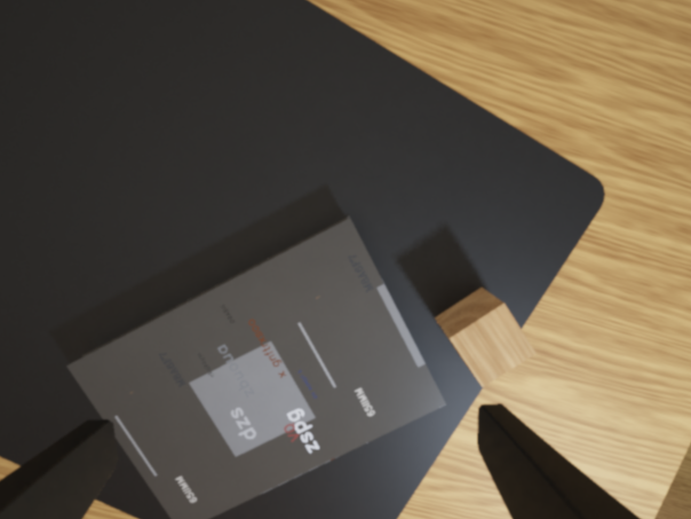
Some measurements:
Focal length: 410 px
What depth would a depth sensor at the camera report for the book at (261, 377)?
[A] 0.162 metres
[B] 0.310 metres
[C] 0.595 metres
[B] 0.310 metres
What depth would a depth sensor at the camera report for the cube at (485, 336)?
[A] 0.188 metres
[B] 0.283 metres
[B] 0.283 metres
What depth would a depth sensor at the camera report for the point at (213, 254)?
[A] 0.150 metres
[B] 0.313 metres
[B] 0.313 metres
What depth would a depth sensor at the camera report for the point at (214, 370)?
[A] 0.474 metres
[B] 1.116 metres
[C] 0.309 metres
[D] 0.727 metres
[C] 0.309 metres
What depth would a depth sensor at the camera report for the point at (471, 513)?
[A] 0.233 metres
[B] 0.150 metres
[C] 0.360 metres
[C] 0.360 metres
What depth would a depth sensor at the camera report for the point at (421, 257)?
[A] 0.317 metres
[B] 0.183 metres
[A] 0.317 metres
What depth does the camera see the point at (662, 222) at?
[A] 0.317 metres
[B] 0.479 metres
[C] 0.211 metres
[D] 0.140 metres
[A] 0.317 metres
